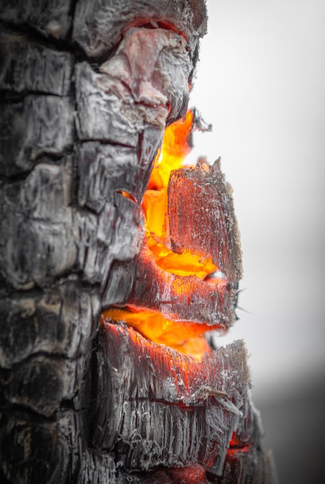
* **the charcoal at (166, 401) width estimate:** 4 centimetres
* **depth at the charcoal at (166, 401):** 20 centimetres
